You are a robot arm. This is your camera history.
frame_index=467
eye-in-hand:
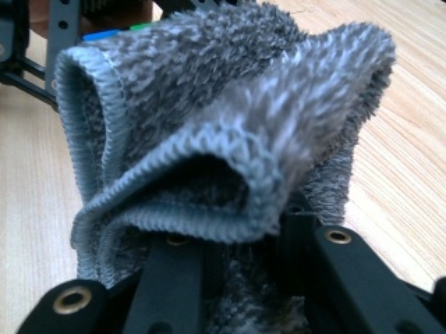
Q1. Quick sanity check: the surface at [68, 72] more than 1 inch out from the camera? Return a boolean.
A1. true

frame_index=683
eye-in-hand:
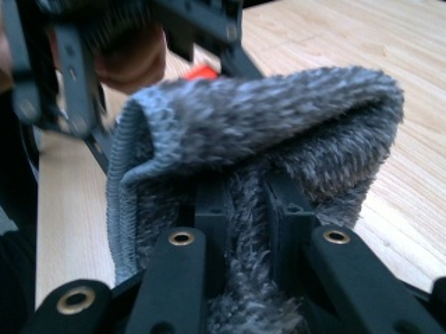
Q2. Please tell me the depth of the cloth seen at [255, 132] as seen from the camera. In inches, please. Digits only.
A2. 3.2

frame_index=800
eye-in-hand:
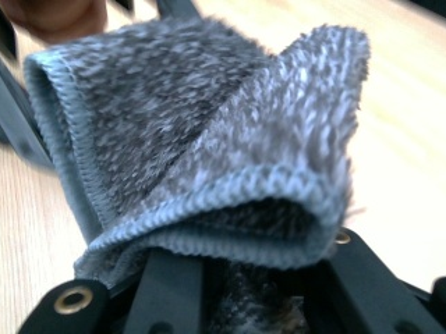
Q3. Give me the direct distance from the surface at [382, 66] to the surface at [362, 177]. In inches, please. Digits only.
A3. 7.1

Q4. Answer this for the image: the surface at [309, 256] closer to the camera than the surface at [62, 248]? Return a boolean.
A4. true

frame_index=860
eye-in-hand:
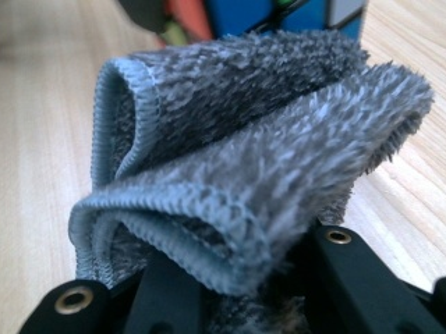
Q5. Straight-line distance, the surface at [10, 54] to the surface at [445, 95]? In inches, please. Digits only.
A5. 13.5

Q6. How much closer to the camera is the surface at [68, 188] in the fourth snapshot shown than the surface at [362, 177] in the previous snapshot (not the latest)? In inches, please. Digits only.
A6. 2.4

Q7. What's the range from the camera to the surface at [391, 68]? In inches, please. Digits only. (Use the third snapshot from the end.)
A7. 14.0

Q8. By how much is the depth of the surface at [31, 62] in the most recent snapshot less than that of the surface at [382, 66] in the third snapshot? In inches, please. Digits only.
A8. 4.2

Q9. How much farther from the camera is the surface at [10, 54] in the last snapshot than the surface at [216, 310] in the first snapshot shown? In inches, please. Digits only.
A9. 6.7

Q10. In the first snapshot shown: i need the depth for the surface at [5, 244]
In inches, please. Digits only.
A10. 7.1

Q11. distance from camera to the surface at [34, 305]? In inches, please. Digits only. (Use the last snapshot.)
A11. 5.8

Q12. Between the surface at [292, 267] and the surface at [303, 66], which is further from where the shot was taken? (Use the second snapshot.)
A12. surface at [303, 66]

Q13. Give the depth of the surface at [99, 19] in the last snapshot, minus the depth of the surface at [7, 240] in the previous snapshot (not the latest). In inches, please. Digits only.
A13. 3.3

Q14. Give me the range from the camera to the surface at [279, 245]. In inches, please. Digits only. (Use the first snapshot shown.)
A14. 3.0

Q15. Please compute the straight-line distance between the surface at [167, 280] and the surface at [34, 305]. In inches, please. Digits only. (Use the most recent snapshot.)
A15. 5.1

